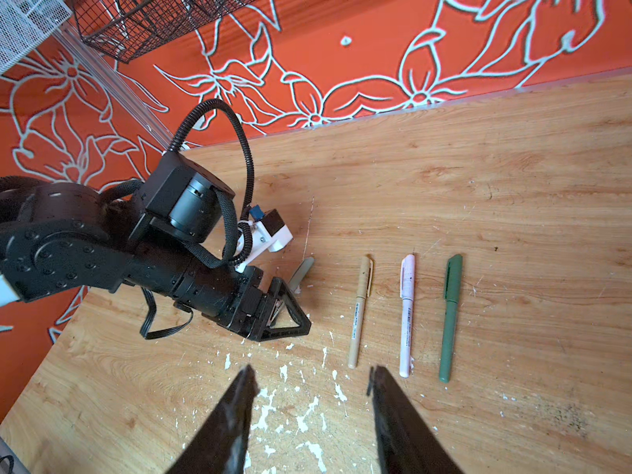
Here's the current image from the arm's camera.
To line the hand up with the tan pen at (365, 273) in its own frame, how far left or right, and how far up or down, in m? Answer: Right by 0.076m, down by 0.129m.
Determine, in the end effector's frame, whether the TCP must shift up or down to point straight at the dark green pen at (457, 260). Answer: Down.
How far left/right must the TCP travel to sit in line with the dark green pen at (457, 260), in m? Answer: Right by 0.181m.
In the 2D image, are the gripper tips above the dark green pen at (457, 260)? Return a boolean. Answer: False.
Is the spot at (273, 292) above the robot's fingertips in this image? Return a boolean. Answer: True.
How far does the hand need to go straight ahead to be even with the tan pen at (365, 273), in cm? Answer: 24.0cm.
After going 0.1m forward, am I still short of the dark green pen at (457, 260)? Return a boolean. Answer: True
